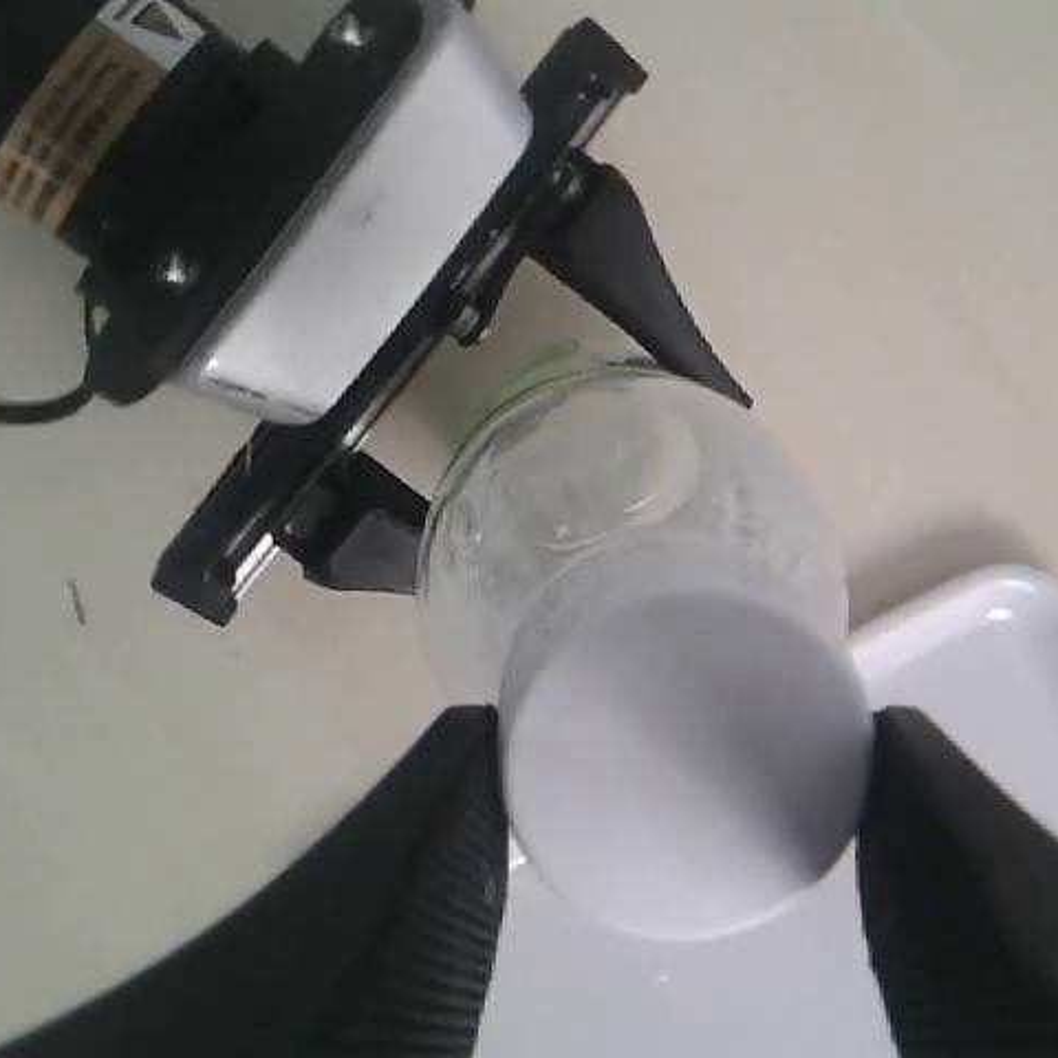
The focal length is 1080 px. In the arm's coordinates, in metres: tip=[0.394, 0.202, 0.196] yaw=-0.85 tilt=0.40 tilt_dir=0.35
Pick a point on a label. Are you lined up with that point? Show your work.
Label: pixel (126, 54)
Going straight down, the gripper lands at: (556, 609)
Error right in the image ≈ -0.093 m
Error up in the image ≈ 0.117 m
Image right, in the arm's axes = (cos(yaw), sin(yaw)) = (cos(-0.85), sin(-0.85)) = (0.660, -0.751)
Image up, in the arm's axes = (-sin(yaw), cos(yaw)) = (0.751, 0.660)
Move = error right × image right + error up × image up = -0.093 × (0.660, -0.751) + 0.117 × (0.751, 0.660) = (0.026, 0.147) m
Goal = tip + move = (0.394, 0.202) + (0.026, 0.147) = (0.420, 0.349) m
Distance to move = √(0.026² + 0.147²) = 0.149 m
Lined up (within 0.02 m)? 0.149 ≥ 0.02, so no
